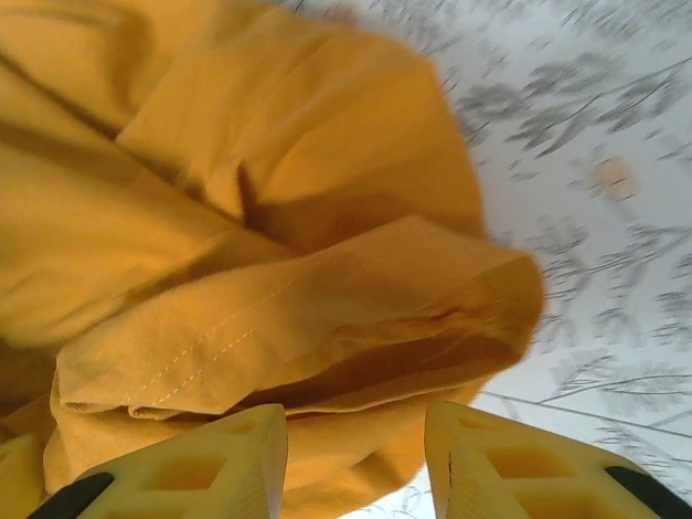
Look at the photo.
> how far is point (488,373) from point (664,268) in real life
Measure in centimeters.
8.3
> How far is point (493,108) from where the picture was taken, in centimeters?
17.9
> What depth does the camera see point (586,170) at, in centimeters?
17.1
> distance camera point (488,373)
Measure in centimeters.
14.8
